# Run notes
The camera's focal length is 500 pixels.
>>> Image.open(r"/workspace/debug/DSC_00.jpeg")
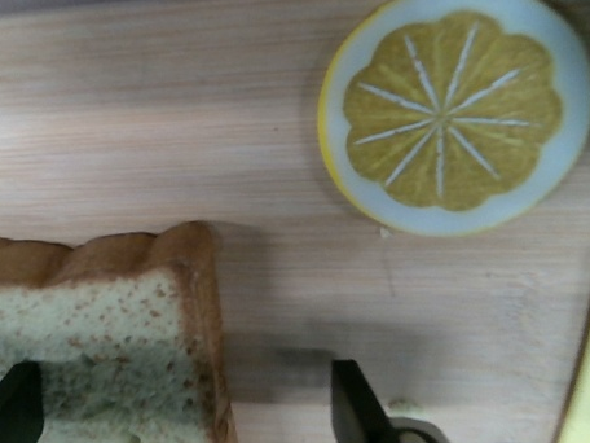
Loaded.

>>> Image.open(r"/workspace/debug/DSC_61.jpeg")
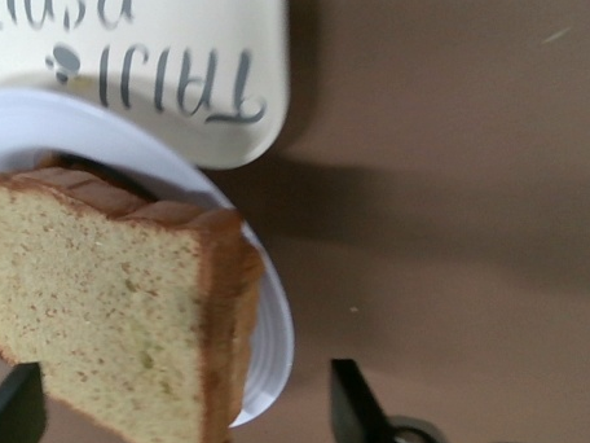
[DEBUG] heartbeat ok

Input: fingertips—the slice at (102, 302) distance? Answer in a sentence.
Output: From the end effector fingertips to the slice at (102, 302) it is 5.1 cm.
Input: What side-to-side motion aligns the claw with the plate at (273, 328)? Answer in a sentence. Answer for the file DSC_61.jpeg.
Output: The left/right gap between the gripper fingers and the plate at (273, 328) measures 3.4 cm right.
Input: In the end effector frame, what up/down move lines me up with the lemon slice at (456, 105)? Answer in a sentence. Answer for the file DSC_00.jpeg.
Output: The TCP, moving up or down in the tool frame to center on the lemon slice at (456, 105), needs to go 8.4 cm up.
